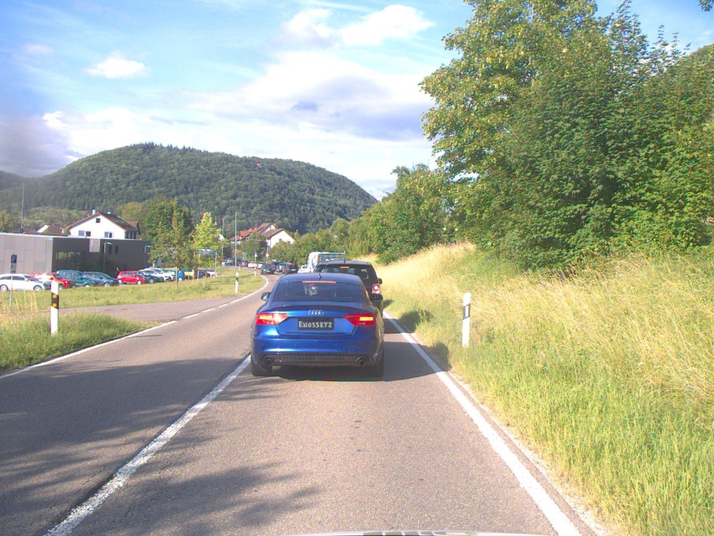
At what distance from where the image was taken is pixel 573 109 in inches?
782

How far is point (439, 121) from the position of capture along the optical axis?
26.9 metres

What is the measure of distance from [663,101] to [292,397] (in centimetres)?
1691

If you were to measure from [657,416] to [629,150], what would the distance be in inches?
586

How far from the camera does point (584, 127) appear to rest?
19.5 m

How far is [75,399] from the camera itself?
805 cm

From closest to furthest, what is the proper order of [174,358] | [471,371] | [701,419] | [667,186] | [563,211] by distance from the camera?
[701,419]
[471,371]
[174,358]
[667,186]
[563,211]

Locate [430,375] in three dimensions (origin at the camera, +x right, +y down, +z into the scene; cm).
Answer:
(103, 144, 1009)

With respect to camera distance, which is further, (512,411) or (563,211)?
(563,211)

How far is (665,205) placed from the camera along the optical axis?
19.4 meters

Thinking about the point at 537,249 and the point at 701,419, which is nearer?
the point at 701,419

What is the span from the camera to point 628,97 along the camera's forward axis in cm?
1985

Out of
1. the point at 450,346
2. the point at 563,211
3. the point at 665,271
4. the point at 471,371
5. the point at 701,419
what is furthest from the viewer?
the point at 563,211

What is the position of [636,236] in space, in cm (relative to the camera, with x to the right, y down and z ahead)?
(735, -80, 1875)

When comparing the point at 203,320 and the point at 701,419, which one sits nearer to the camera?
the point at 701,419

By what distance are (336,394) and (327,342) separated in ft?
2.22

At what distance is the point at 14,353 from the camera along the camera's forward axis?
1088 cm

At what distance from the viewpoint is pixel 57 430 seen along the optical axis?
21.6ft

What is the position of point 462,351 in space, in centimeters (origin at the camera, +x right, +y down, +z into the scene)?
(172, 130, 1168)

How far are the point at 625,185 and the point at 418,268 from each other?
25.0 m

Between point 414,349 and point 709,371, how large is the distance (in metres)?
7.18

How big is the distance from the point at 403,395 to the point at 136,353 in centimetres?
569

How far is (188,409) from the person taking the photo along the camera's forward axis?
25.3 ft
